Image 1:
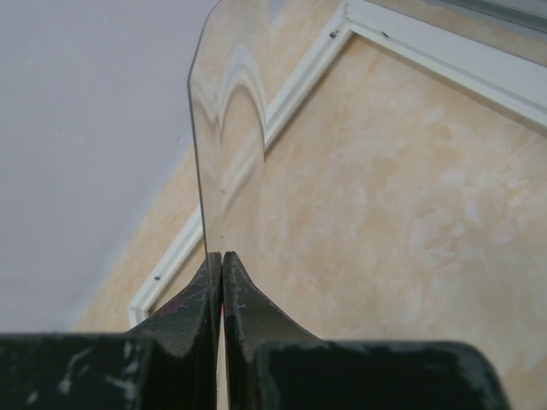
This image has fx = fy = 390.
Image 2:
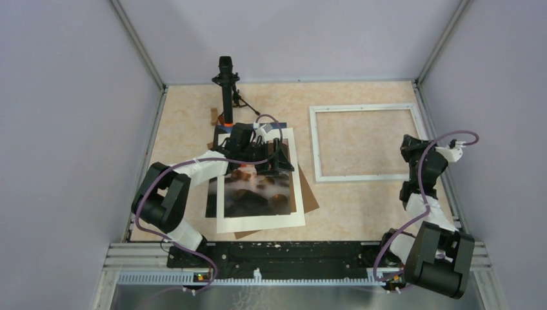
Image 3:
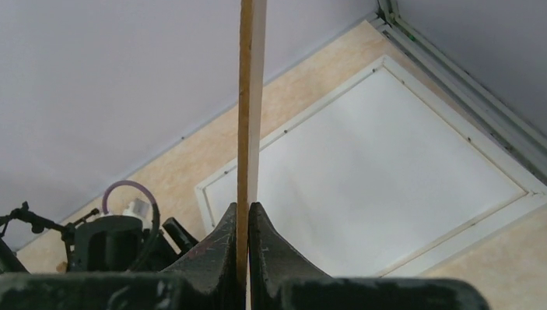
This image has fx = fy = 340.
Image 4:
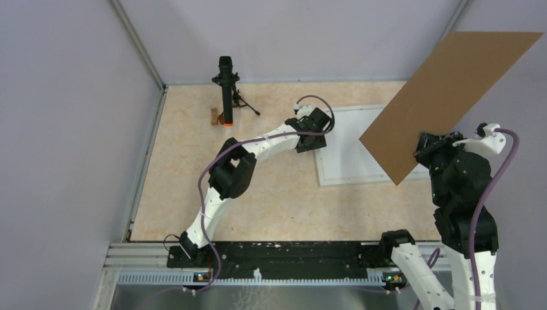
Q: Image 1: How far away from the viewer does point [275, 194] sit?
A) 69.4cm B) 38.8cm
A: B
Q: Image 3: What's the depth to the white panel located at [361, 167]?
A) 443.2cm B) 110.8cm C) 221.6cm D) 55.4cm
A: D
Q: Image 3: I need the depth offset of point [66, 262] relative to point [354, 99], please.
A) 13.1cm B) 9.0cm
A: A
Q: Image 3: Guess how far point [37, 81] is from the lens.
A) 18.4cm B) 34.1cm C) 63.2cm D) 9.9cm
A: C
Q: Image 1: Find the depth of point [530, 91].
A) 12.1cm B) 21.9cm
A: B
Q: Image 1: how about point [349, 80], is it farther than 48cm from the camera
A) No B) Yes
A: A
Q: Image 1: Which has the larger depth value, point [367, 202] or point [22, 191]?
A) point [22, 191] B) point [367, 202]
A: A
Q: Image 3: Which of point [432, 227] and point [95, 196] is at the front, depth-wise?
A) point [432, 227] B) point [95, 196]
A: A
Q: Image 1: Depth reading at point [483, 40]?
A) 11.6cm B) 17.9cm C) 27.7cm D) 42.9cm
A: C
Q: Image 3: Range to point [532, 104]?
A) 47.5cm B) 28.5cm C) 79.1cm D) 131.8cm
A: A
